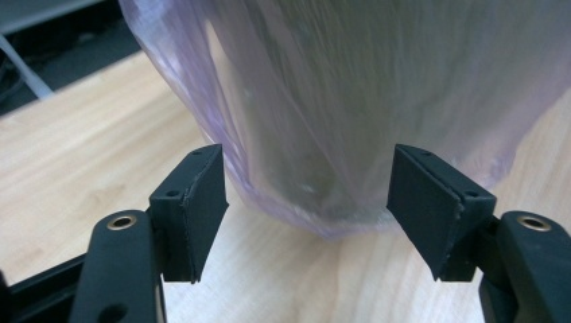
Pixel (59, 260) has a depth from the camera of 19.6 cm.
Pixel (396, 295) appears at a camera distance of 17.1 cm.
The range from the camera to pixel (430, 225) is 8.2 cm.
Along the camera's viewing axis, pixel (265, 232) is 20.2 cm out.
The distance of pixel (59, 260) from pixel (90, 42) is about 200.9 cm.
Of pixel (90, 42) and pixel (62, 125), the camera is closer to pixel (62, 125).
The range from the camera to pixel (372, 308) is 16.8 cm.
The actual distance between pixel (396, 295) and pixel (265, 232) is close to 9.0 cm.
